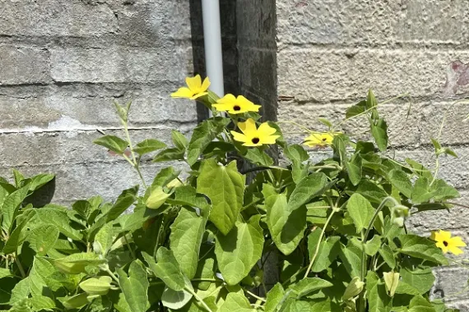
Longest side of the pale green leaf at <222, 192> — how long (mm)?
66
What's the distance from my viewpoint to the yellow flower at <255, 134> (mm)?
706
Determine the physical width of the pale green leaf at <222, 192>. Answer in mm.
42
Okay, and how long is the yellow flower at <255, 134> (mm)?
45
